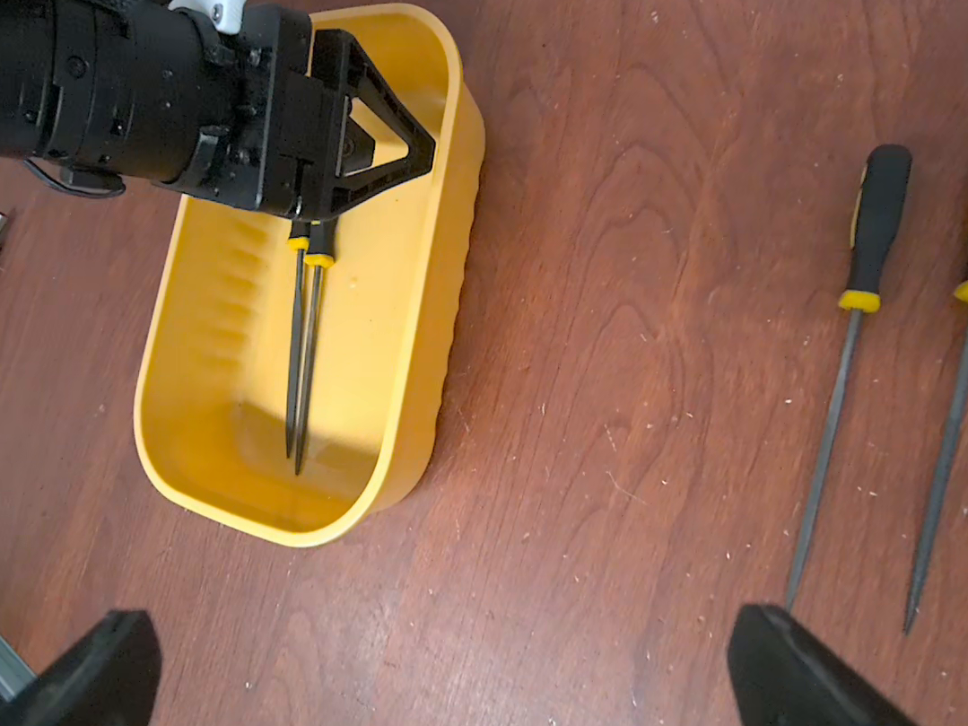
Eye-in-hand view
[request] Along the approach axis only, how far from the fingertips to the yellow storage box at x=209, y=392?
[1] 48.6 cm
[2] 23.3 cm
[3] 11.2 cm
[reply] 2
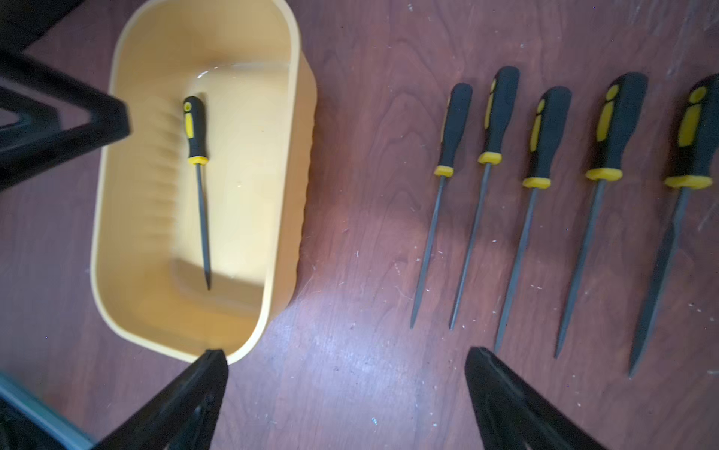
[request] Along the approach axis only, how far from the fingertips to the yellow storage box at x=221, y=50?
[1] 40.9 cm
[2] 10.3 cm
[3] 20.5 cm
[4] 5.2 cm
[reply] 3
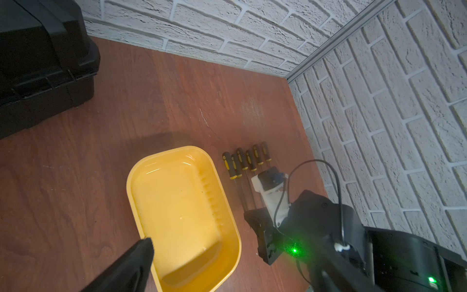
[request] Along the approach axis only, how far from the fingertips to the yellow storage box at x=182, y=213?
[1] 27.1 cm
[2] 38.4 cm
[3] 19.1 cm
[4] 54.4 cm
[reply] 3
